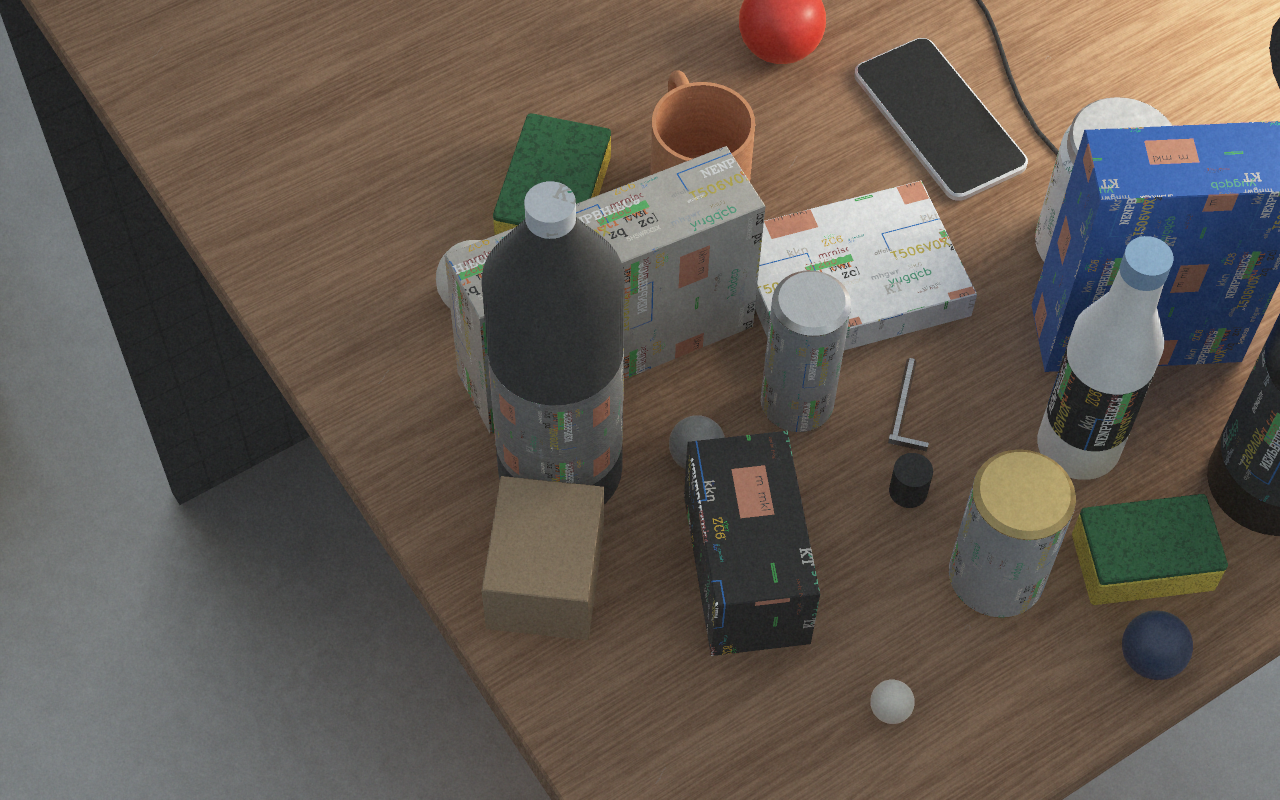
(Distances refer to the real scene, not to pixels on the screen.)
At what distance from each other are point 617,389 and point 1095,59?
1.861ft

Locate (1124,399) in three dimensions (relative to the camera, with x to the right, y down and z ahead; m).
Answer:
(0.322, 0.000, 1.418)

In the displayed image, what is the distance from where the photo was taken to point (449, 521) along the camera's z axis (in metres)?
1.485

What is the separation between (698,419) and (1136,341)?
30.6cm

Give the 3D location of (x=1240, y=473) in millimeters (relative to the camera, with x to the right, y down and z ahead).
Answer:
(410, 50, 1454)

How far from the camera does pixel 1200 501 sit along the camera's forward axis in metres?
1.458

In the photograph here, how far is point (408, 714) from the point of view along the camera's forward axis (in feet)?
7.940

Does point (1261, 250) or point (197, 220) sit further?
point (197, 220)

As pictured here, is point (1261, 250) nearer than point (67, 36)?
Yes

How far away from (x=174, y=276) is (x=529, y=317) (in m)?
1.029

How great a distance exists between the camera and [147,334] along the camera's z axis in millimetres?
2267

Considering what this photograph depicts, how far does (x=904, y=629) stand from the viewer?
1.446 metres

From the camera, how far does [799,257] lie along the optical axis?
1.570 meters

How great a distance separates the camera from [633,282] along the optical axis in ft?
4.744

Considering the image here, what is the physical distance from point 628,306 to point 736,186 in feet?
0.363

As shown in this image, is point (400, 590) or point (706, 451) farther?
point (400, 590)

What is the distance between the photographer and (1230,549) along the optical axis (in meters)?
1.481
